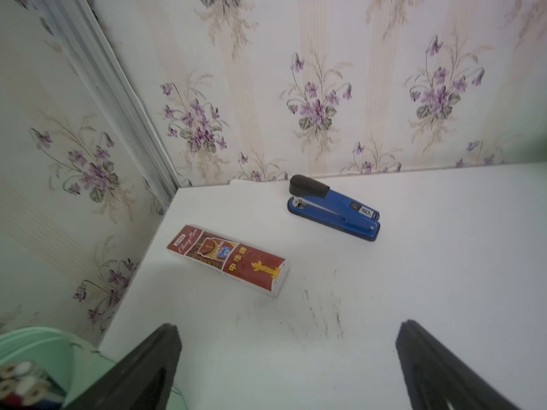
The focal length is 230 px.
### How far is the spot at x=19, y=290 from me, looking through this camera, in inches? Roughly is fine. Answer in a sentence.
The range from the camera to the spot at x=19, y=290 is 11 in.

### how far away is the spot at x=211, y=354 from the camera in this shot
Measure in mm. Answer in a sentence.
The depth of the spot at x=211, y=354 is 274 mm.

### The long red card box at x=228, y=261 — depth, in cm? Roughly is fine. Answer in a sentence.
Seen from the camera, the long red card box at x=228, y=261 lies at a depth of 34 cm.

